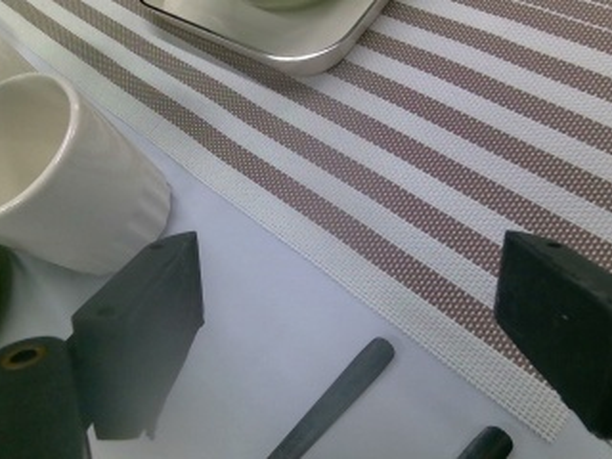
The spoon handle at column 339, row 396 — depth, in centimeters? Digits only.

15.0

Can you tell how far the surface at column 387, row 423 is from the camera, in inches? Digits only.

5.6

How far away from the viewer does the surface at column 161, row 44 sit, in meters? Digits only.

0.249

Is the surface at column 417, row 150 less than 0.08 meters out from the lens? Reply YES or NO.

NO

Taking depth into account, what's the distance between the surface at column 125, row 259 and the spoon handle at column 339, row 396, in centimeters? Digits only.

10.8

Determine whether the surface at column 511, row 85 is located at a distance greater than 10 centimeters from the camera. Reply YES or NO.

YES

